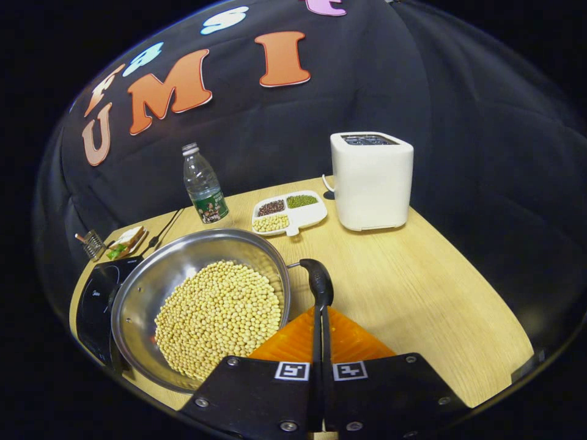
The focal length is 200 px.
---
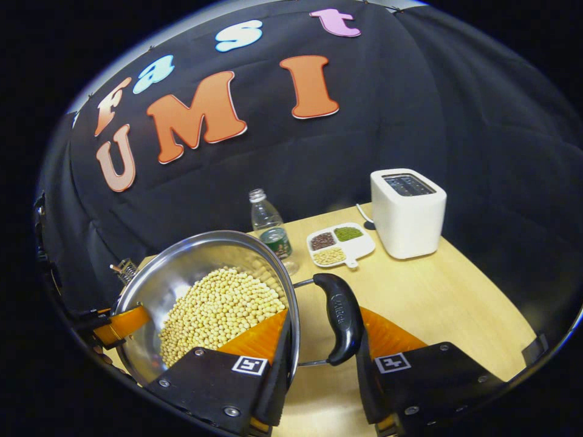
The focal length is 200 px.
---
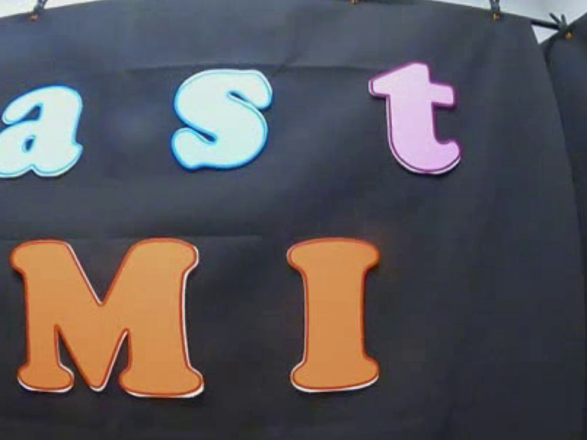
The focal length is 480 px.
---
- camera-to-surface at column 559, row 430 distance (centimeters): 73.8
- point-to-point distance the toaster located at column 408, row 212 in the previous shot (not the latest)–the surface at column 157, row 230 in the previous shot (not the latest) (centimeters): 92.3
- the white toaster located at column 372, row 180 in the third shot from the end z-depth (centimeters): 25.5
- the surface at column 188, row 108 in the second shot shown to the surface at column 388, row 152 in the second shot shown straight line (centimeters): 76.6
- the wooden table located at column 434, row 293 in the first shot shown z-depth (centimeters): 17.6
